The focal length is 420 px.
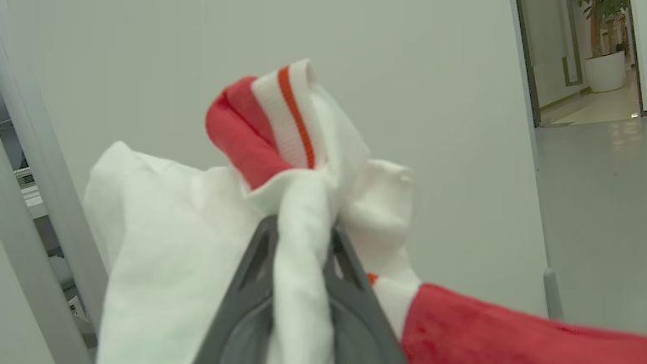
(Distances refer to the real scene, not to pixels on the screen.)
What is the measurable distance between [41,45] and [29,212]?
17.7cm

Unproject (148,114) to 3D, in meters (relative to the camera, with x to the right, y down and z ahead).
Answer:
(-0.208, -0.081, 0.482)

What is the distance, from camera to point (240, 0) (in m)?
0.56

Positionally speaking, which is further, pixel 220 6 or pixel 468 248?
pixel 468 248

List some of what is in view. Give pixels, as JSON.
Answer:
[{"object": "doorway", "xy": [553, 42]}]

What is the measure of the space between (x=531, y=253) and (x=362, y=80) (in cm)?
64.4

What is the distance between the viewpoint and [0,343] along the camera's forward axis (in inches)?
15.01

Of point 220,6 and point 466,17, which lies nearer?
point 220,6

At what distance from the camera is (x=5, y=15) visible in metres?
0.39

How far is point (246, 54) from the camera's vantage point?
1.849 feet

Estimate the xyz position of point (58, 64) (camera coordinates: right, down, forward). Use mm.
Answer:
(-284, -127, 423)

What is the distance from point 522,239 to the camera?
3.276 feet

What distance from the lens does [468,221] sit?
0.87 m

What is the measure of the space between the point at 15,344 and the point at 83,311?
0.07m

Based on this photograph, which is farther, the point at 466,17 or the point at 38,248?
the point at 466,17

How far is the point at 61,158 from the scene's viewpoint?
16.67 inches

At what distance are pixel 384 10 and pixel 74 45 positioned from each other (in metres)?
0.49

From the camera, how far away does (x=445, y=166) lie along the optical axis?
823mm
